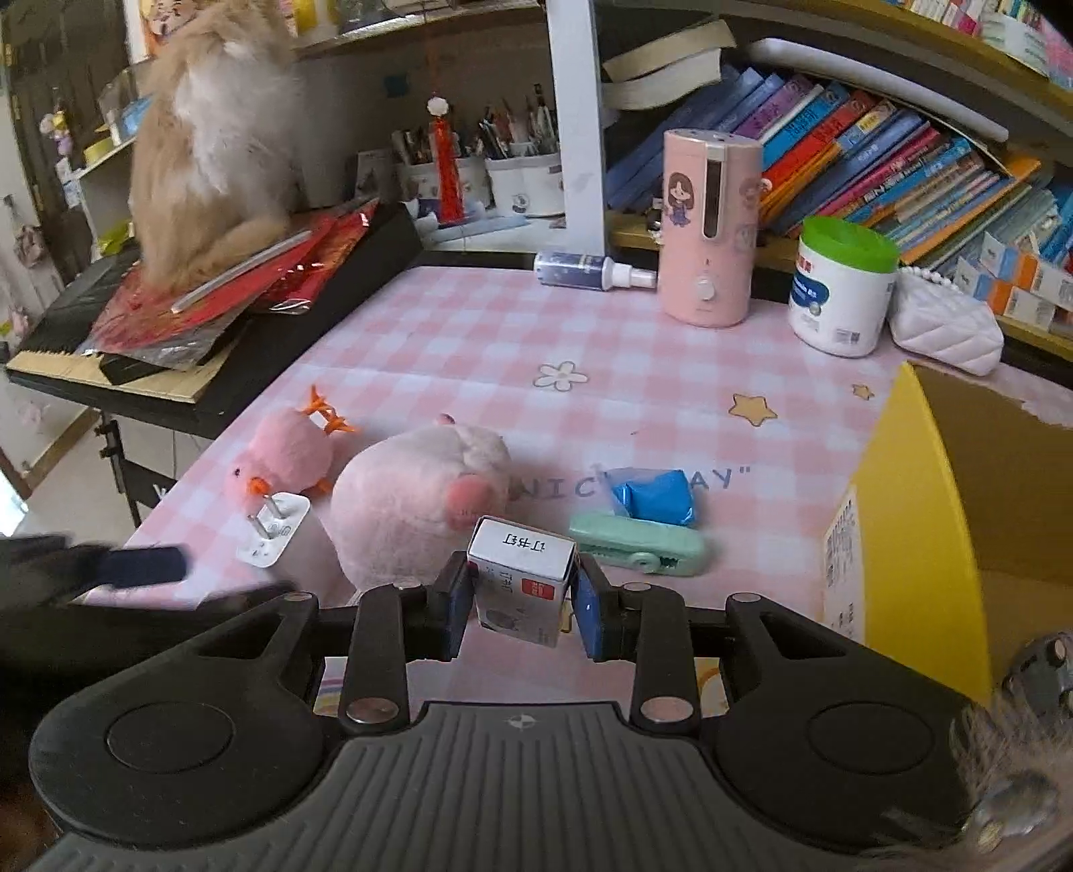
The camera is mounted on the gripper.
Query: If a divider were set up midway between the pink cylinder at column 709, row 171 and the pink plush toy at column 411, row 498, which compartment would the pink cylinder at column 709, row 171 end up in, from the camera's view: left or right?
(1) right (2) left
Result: 1
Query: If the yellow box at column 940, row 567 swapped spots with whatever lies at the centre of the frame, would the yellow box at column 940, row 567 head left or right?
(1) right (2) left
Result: 2
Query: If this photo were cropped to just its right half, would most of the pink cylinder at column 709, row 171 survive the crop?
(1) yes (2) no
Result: 1
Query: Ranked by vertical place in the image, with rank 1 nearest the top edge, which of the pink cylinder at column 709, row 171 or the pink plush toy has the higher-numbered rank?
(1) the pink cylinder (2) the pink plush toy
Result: 2
